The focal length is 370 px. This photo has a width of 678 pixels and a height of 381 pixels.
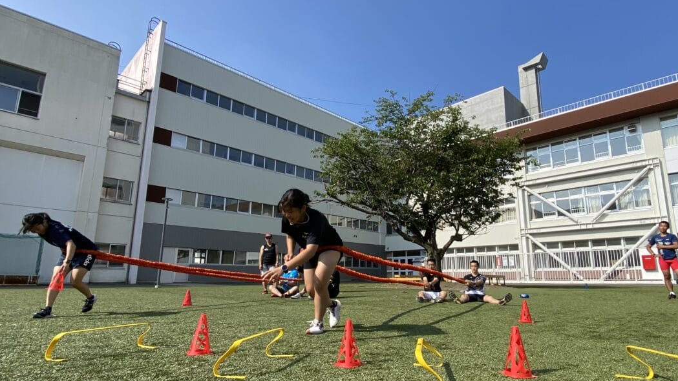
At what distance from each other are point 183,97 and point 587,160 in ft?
80.7

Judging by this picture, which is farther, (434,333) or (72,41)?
(72,41)

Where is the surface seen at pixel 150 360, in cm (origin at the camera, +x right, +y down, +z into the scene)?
(-143, 132, 296)

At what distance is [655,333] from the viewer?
3.66 m

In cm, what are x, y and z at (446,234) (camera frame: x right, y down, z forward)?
(833, 337, 2717)

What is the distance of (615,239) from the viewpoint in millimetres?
19040

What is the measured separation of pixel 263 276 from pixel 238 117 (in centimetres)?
2299

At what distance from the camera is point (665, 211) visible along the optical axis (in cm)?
1747

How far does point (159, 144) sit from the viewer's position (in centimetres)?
2131

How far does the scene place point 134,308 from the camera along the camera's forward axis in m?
6.77

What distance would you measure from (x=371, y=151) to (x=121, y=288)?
409 inches

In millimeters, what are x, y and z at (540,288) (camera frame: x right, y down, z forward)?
(8561, 4159, 14489)

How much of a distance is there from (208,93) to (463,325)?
2308cm

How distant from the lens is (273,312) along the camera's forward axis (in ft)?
19.7

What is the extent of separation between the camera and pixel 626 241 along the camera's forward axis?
18.6 meters

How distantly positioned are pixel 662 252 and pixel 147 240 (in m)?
21.3

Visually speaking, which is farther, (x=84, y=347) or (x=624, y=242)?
(x=624, y=242)

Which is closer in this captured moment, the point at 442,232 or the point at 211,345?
the point at 211,345

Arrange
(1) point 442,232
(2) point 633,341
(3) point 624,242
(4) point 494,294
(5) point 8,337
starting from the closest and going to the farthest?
(2) point 633,341 < (5) point 8,337 < (4) point 494,294 < (3) point 624,242 < (1) point 442,232

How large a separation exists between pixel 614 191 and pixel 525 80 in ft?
47.8

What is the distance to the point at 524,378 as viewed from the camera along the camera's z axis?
226cm

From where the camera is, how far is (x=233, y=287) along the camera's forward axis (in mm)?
15680

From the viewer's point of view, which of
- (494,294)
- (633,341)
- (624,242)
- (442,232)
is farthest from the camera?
(442,232)
